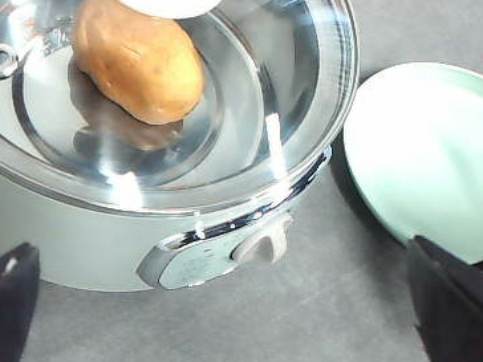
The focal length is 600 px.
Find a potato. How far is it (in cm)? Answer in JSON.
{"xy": [142, 61], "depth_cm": 34.8}
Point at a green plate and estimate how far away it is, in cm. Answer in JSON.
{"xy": [455, 161], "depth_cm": 50.8}
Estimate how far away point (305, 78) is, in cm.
36.8
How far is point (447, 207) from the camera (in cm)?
48.0
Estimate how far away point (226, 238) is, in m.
0.293
